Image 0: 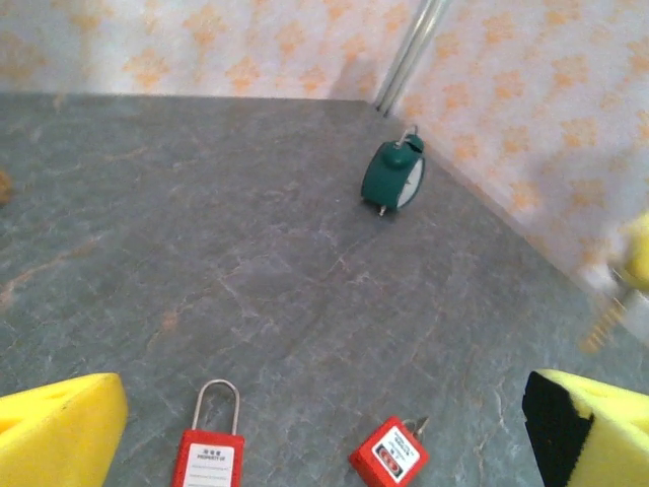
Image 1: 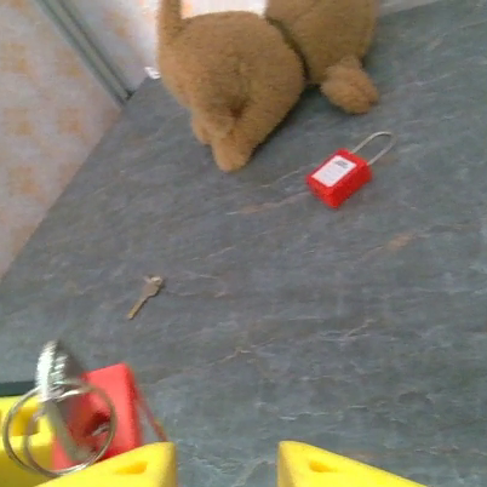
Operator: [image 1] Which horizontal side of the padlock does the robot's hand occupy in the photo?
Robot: left
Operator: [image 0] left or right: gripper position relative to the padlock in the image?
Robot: right
